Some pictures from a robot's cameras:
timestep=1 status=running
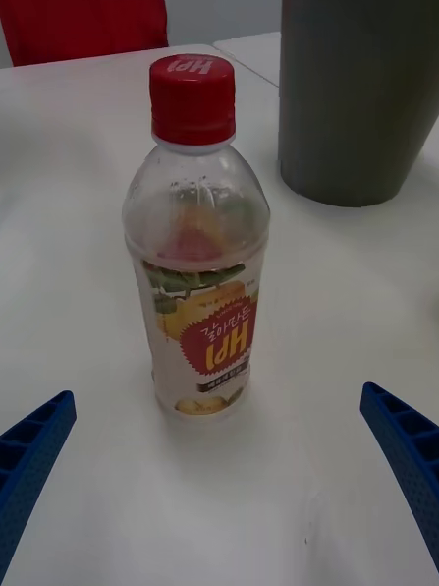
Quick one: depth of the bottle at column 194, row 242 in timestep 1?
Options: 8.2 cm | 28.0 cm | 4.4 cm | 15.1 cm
15.1 cm
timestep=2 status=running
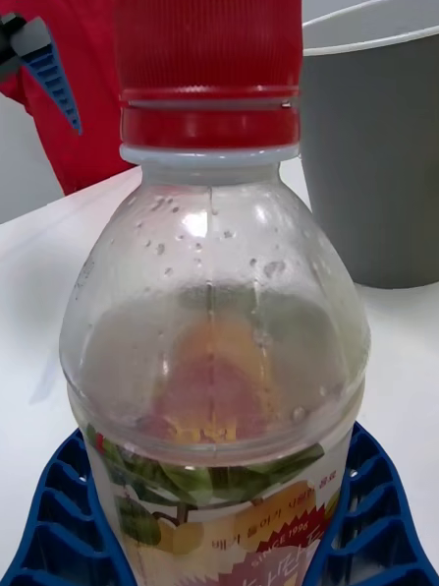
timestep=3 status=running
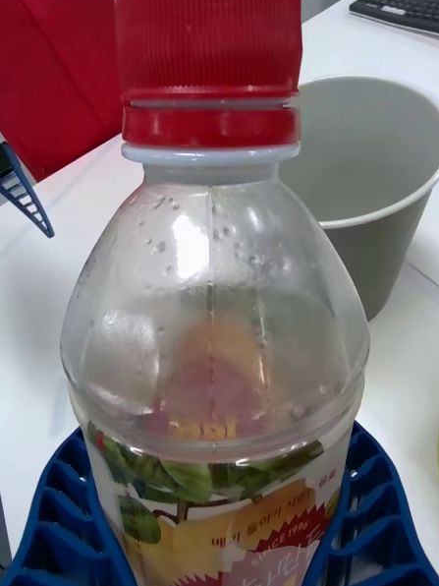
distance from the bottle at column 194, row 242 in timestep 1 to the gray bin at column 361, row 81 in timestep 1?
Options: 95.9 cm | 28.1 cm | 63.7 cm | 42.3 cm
28.1 cm
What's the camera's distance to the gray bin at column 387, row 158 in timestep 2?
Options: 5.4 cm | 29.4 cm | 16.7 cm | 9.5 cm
29.4 cm
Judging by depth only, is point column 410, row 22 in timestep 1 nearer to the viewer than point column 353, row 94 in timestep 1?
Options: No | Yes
Yes
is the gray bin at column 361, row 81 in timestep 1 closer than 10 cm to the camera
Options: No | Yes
No
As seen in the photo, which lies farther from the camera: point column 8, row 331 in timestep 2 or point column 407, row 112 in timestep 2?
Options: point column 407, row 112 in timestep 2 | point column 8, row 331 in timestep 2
point column 8, row 331 in timestep 2
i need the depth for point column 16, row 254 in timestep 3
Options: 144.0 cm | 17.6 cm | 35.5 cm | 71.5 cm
71.5 cm
